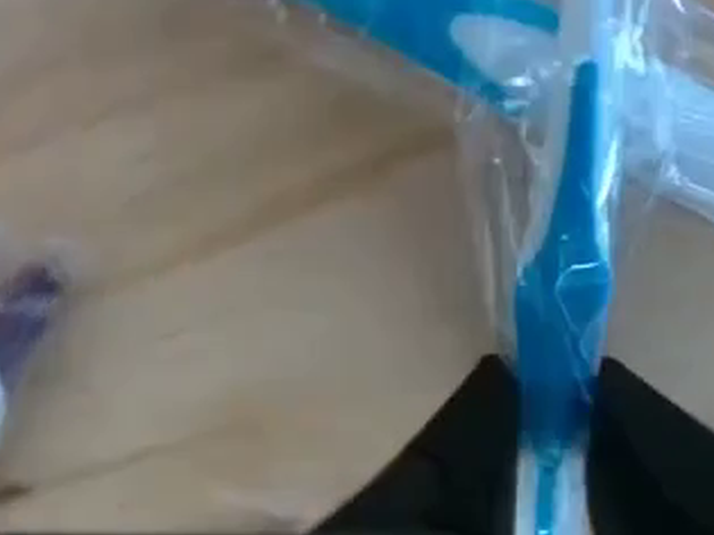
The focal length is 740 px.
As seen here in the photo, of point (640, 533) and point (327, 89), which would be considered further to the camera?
point (327, 89)

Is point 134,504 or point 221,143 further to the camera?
point 134,504

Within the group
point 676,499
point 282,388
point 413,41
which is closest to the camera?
point 676,499

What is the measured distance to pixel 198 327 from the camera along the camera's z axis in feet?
0.368

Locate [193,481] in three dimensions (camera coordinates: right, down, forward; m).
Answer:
(-0.026, 0.035, 0.127)

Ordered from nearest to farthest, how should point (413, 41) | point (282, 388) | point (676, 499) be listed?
point (676, 499), point (413, 41), point (282, 388)

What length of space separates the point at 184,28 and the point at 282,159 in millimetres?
19

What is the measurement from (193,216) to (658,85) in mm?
63

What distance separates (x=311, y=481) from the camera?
123 millimetres

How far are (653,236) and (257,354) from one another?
6.0 centimetres

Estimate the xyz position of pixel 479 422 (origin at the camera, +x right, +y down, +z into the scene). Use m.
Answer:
(0.013, 0.017, 0.079)

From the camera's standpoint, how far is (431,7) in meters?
0.084

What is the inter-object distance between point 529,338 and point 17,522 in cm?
9.7

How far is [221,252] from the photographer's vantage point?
4.18 inches

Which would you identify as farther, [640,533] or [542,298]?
[542,298]

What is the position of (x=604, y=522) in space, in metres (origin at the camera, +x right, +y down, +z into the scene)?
(0.030, 0.031, 0.084)

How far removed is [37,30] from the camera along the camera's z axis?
3.77 inches

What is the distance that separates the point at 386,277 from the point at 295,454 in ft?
0.118

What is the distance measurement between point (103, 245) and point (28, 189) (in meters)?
0.012

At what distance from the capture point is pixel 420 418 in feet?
0.371

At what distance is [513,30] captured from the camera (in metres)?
0.084

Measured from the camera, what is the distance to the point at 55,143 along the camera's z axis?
0.103m

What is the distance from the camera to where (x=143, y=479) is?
0.420ft
